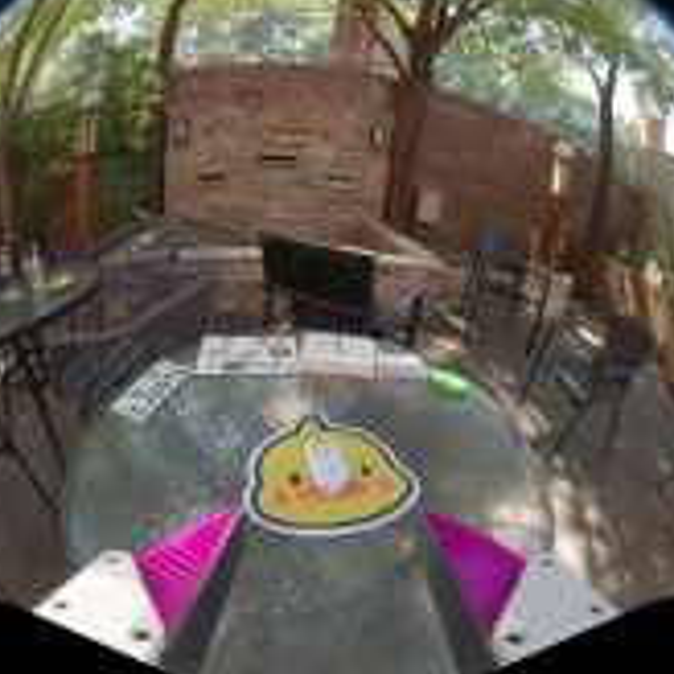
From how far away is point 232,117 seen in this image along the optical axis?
337.0cm

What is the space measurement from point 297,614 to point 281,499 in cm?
16.5

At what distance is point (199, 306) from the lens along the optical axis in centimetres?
98.1

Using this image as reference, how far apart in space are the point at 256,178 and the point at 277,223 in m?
0.61

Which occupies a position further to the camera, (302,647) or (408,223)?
(408,223)

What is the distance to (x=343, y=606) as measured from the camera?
31.1 centimetres

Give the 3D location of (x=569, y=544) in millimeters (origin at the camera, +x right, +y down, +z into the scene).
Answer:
(1006, 839, 1087)

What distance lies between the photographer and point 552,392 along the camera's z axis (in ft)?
7.08

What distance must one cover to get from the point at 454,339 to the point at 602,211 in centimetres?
408.1

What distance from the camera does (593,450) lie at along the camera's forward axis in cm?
164.3

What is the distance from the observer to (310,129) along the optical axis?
11.876 feet

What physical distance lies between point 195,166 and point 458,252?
3497 mm

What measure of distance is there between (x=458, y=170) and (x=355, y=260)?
13.278ft

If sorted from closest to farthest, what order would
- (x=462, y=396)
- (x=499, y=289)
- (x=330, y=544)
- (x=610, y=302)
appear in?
1. (x=330, y=544)
2. (x=462, y=396)
3. (x=499, y=289)
4. (x=610, y=302)

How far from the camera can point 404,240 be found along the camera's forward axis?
3417 mm

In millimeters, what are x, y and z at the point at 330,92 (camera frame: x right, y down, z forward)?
(-53, -2894, 3476)

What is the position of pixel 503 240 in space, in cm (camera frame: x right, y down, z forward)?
(137.7, -83.9, 270.1)

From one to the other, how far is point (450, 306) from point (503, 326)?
1.776 feet

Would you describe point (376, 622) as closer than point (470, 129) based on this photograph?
Yes

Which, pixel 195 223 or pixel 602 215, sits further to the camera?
pixel 602 215

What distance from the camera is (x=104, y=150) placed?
2.60 m

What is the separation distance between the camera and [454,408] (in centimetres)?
66.4

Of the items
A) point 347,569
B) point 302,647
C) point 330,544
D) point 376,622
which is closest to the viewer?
point 302,647
